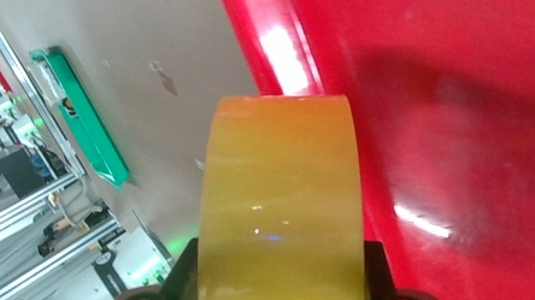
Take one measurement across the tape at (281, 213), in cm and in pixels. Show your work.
Actual span: about 4.6 cm
Opposite edges: (199, 239), (363, 239)
Apparent span = 363 - 199 = 164 px
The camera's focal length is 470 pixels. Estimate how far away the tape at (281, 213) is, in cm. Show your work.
Distance from the camera = focal length * actual span / apparent span = 470 * 4.6 / 164 = 13.2 cm
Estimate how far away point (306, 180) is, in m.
0.135
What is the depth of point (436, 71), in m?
0.202
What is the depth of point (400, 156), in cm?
25.2
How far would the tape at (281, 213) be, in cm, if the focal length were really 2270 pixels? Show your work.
Distance from the camera = focal length * actual span / apparent span = 2270 * 4.6 / 164 = 63.7 cm
